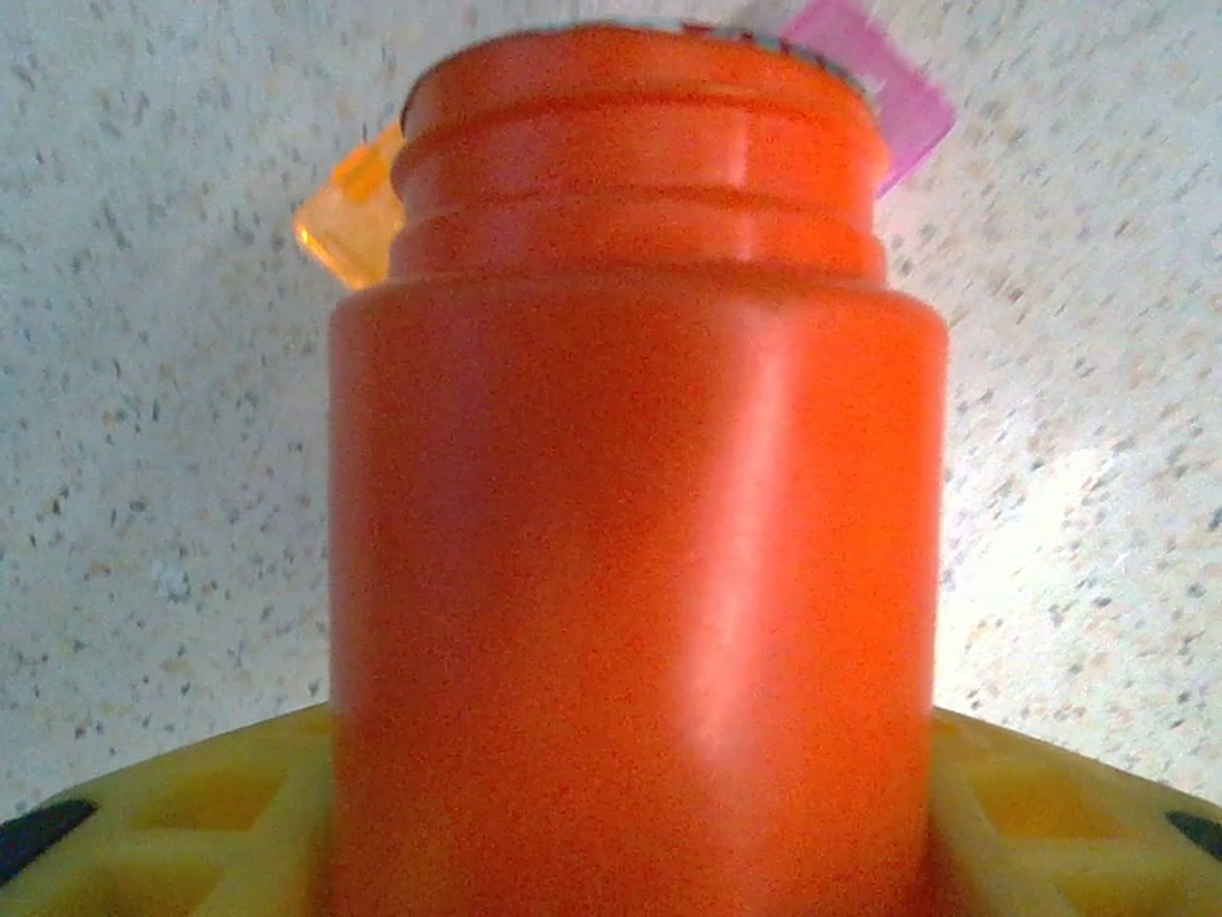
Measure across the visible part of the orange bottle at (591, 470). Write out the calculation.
True size: about 5.0 cm
Opposite edges: (331, 476), (942, 462)
Size in the image = sqrt((942 - 331)^2 + (476 - 462)^2) = 611 px
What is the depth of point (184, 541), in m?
0.17
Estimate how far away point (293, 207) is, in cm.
17.2
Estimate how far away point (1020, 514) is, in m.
0.17
